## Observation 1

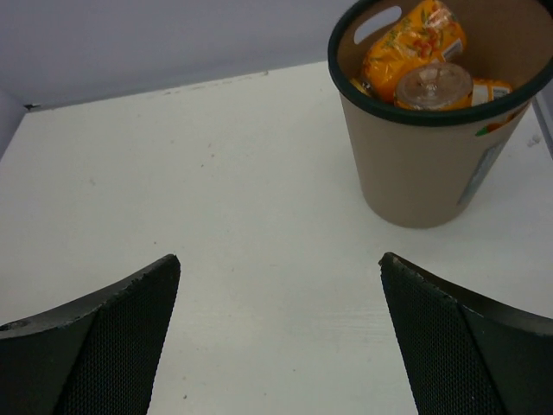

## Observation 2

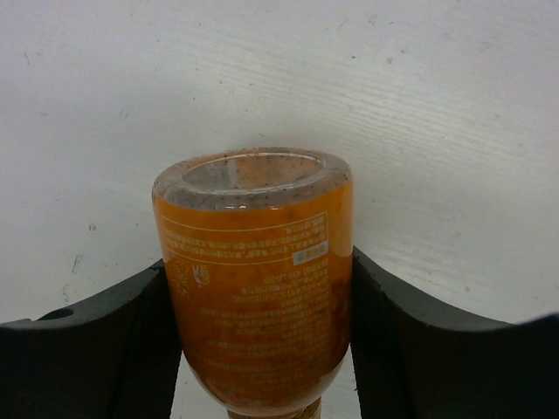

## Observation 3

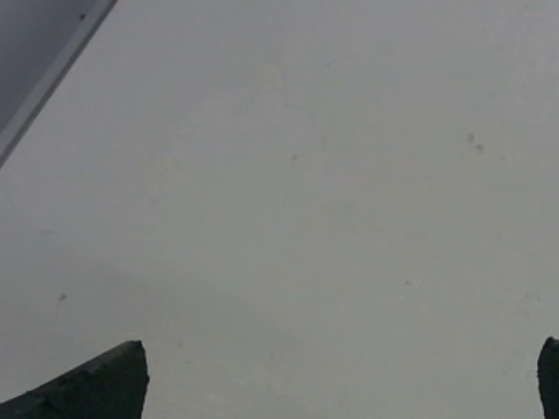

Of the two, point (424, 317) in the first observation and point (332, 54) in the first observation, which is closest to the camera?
Point (424, 317) in the first observation
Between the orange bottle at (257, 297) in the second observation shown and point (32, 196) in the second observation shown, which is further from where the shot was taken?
Point (32, 196) in the second observation shown
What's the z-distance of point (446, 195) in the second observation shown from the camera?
Approximately 15.9 cm
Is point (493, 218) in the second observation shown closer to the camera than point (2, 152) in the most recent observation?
Yes
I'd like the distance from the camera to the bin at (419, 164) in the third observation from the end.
Approximately 32.1 cm
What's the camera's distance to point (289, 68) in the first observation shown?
Approximately 69.3 cm
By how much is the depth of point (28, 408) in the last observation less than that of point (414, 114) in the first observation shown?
15.9 cm
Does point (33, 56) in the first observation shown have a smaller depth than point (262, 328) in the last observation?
No
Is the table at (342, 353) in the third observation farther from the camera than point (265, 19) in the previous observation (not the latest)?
Yes
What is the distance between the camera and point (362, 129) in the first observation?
Approximately 32.7 cm
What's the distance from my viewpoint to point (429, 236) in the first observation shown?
Approximately 46.4 cm
